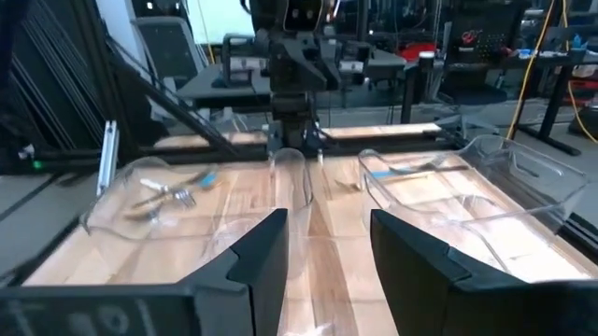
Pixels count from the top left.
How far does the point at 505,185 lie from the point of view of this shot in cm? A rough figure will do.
53 cm
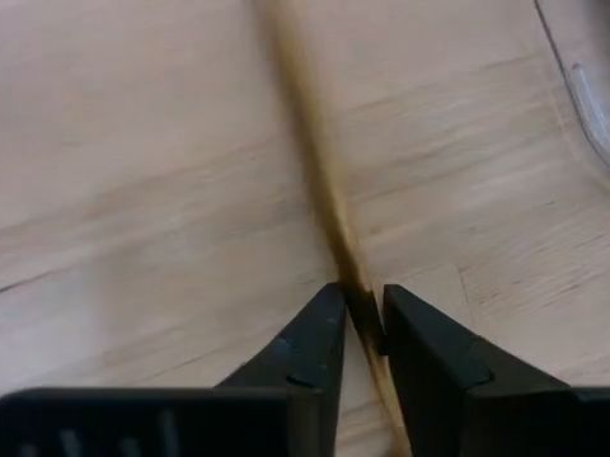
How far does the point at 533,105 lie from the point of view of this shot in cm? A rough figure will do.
10 cm
